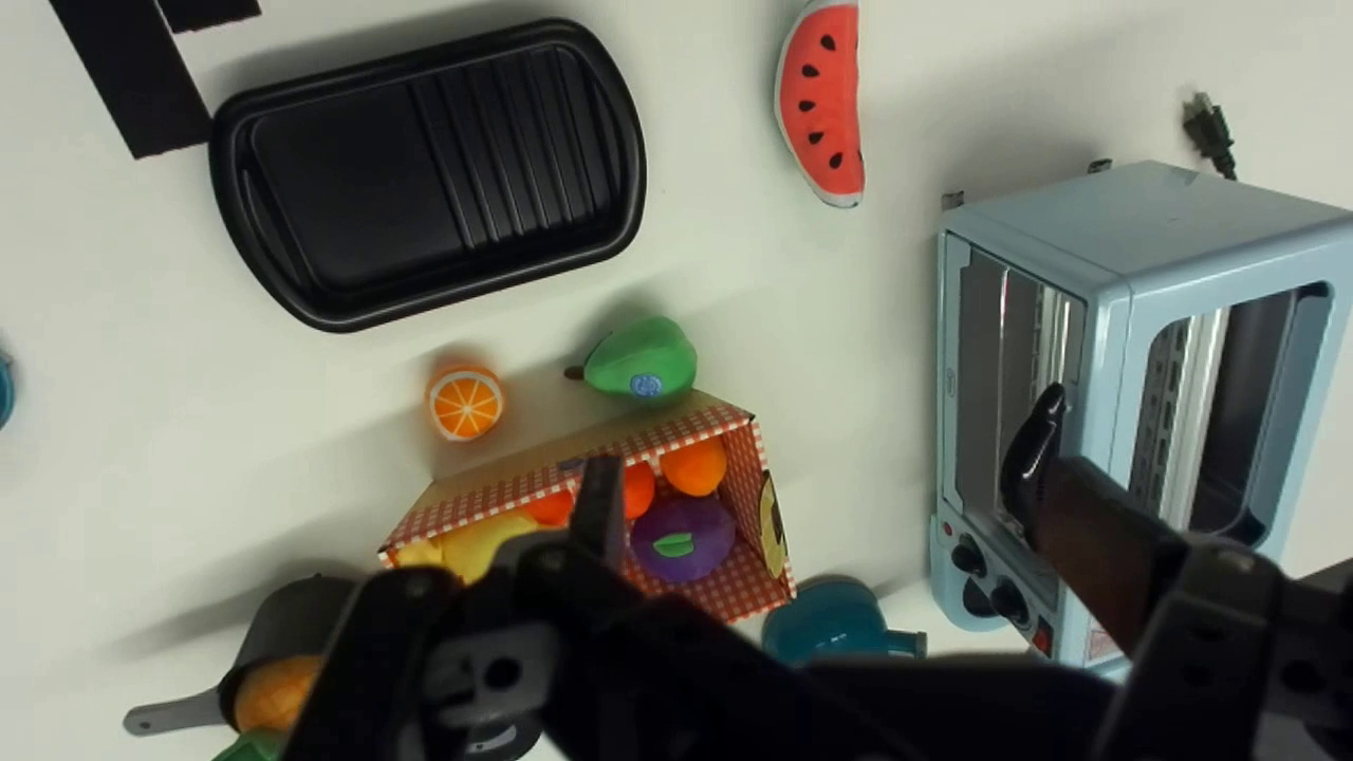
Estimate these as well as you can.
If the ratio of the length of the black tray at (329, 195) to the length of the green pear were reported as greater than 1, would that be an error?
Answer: no
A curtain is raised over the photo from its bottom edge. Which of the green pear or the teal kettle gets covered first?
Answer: the teal kettle
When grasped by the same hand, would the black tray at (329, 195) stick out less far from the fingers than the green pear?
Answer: no
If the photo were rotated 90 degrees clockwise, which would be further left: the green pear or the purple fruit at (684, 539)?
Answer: the purple fruit
